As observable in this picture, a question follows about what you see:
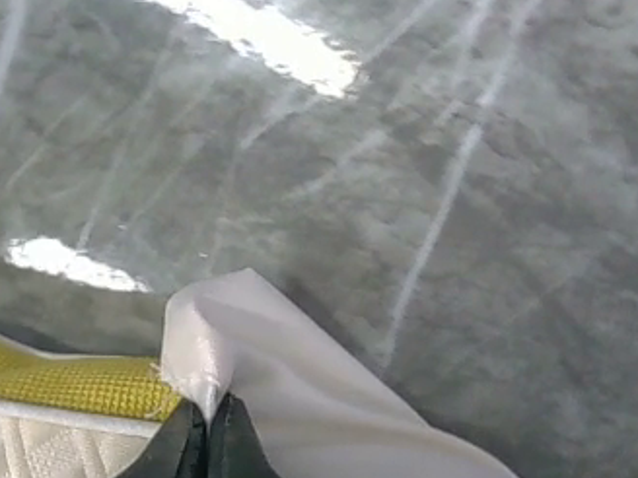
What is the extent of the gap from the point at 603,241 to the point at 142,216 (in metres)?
0.102

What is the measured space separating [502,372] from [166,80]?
10.0cm

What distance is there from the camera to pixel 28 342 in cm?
19.0

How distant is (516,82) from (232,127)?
0.061m

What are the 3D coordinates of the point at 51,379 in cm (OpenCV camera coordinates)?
(-5.4, 2.8, 14.9)

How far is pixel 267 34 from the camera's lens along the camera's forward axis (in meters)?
0.171

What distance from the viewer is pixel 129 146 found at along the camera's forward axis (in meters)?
0.179

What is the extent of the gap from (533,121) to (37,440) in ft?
0.391

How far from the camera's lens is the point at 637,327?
0.555 ft

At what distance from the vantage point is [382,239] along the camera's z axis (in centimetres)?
17.4

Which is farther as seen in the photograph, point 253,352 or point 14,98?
point 14,98

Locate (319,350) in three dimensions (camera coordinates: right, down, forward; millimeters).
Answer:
(0, 25, 168)

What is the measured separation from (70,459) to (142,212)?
0.210 feet

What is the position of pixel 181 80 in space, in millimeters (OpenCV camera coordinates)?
(-31, -36, 175)

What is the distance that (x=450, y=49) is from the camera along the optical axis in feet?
0.546

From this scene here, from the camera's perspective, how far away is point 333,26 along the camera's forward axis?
6.65 inches

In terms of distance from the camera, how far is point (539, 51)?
16.4 centimetres

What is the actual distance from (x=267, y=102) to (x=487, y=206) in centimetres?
5.3

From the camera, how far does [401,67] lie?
168 mm
